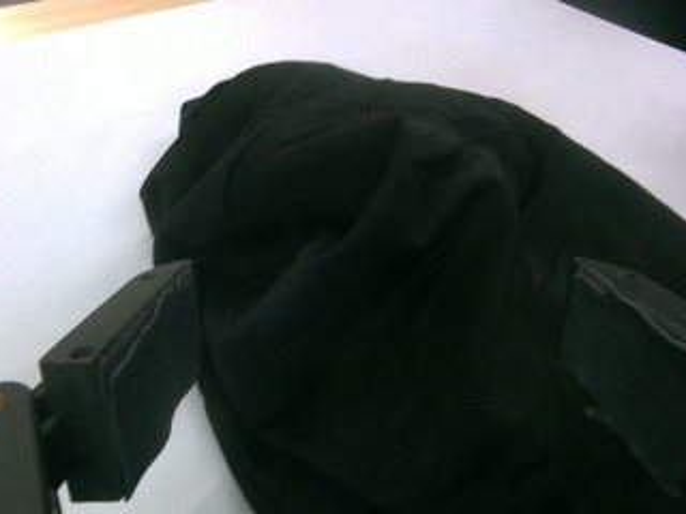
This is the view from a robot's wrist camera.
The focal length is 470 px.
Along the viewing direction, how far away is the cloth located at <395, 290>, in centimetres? about 11.8 cm
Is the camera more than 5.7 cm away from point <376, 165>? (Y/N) Y
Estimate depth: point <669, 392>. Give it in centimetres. about 6.5 cm
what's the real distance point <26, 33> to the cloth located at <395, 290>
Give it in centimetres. about 34.9 cm
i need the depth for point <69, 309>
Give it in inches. about 6.7 in
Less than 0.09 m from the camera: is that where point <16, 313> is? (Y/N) N
